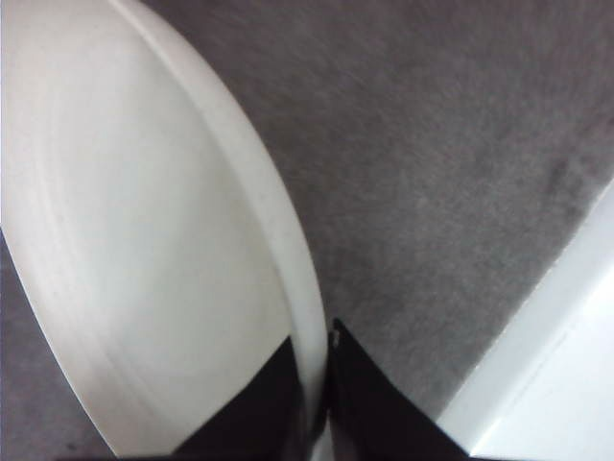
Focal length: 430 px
[INFO] lens-to-point at (553, 400) distance: 17.6 cm
[INFO] nearer of the point at (108, 321) and the point at (555, 106): the point at (555, 106)
[INFO] less depth (the point at (312, 423) vs the point at (485, 264)): the point at (312, 423)
[INFO] distance camera to the point at (270, 179): 8.6 cm
